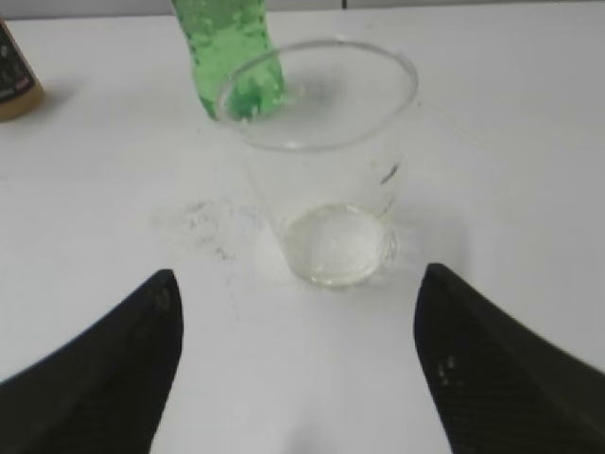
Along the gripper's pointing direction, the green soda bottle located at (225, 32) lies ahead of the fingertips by 19.4 cm.
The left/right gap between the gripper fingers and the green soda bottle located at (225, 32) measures 4.0 cm to the left.
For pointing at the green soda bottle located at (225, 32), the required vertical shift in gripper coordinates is up.
